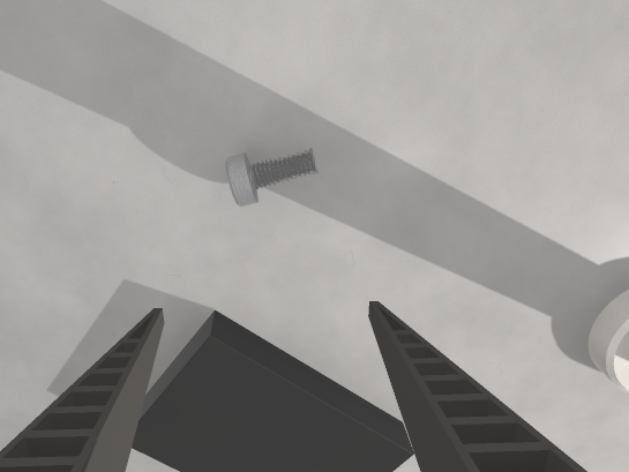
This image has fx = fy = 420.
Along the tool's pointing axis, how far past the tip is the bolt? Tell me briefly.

About 11.5 centimeters along the axis.

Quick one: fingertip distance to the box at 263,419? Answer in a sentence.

The gap is 19.6 centimeters.

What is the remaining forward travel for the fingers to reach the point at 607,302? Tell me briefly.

Roughly 13.3 centimeters.

